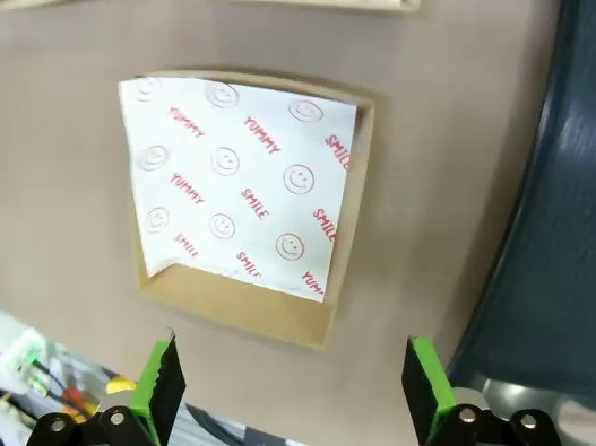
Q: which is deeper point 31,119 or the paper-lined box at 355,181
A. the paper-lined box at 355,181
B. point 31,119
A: B
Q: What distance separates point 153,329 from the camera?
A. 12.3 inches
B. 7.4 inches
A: A
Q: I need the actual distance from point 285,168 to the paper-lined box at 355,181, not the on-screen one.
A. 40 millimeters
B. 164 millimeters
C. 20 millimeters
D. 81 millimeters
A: A
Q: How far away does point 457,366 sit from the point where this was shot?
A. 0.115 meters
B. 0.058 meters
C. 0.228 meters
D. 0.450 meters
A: C
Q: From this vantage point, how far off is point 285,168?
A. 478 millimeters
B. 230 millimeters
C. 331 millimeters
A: B
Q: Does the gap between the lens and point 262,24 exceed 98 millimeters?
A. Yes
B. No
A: A
